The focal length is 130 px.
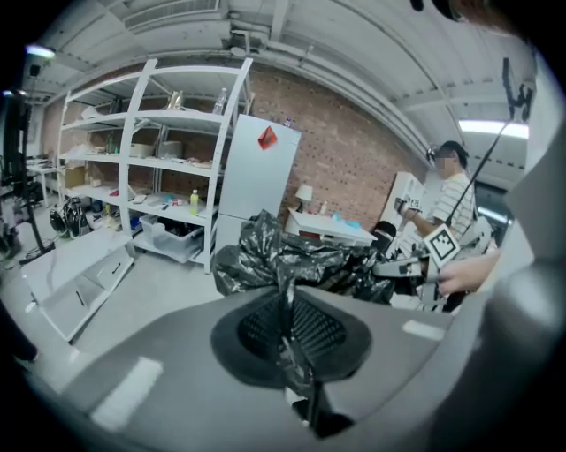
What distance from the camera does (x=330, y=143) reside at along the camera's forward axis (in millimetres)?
1673

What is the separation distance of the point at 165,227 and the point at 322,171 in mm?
2028

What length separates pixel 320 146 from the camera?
5.466ft

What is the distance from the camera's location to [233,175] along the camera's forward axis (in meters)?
1.019

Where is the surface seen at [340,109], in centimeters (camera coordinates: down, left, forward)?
(-163.6, -80.3, 151.0)

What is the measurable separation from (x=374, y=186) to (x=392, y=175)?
53.7 cm

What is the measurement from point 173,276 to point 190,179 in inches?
46.16

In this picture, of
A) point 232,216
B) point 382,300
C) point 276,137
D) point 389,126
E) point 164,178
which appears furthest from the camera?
point 389,126

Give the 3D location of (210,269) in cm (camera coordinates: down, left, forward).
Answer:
(52.6, 81.5, 132.5)

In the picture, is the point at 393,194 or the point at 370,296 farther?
the point at 393,194

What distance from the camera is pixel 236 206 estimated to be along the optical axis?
1121 mm

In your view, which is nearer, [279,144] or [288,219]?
[279,144]

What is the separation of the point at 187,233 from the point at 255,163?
0.918 m

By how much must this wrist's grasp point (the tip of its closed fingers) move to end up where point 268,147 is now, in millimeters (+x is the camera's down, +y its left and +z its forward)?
(-658, 138, 883)

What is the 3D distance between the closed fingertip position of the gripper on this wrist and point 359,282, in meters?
0.231

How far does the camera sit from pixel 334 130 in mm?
1614

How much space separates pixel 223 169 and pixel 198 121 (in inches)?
23.76

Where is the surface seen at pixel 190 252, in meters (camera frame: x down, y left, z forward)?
(0.296, 0.935, 1.155)

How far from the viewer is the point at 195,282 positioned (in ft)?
3.652

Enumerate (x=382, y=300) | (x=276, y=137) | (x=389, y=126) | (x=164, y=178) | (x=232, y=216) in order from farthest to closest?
(x=389, y=126), (x=164, y=178), (x=232, y=216), (x=276, y=137), (x=382, y=300)

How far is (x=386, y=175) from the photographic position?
205.1 centimetres

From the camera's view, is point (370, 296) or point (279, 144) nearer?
point (370, 296)

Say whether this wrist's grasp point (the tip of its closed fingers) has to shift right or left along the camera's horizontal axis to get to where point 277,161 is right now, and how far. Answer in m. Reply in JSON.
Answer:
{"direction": "left", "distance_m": 0.068}

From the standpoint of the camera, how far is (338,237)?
6.565 ft

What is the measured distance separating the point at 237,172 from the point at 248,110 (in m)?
0.915

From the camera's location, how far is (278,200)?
3.871 feet

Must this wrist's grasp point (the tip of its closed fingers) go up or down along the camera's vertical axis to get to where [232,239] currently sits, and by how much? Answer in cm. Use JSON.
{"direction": "down", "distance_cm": 11.3}
